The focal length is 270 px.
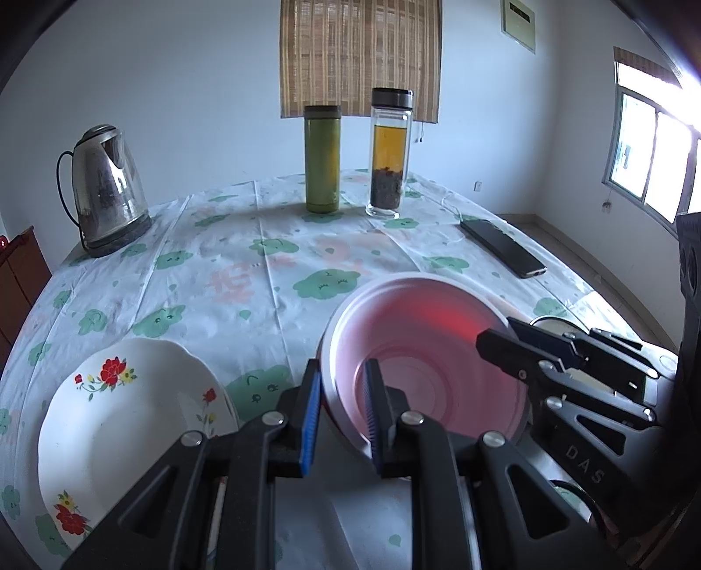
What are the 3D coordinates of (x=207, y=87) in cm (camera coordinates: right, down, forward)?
(-78.3, -123.5, 103.7)

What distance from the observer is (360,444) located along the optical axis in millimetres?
97

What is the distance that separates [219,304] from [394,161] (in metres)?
0.33

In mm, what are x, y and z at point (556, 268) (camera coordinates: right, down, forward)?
(357, -53, 340)

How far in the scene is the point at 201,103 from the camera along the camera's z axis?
42.85 inches

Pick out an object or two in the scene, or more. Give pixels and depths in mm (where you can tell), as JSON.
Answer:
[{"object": "pink-and-white bowl", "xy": [425, 351], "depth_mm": 171}, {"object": "glass tea bottle", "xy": [390, 154]}, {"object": "green flask", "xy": [322, 160], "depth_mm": 384}, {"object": "steel kettle", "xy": [105, 189]}, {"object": "cloud-print tablecloth", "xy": [272, 263], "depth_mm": 311}]

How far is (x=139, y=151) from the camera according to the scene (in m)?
1.10

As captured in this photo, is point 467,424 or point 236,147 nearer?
point 467,424

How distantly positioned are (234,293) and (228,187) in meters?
0.43

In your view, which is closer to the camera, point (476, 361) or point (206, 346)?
point (476, 361)

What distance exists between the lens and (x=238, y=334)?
227mm

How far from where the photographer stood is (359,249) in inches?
13.42

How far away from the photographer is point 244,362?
20.4 cm

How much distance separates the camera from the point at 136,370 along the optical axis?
6.03 inches

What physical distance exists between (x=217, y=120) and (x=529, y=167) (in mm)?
2928

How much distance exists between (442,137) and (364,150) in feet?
2.22

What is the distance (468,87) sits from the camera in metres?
1.47

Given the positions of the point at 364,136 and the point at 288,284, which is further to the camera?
the point at 364,136
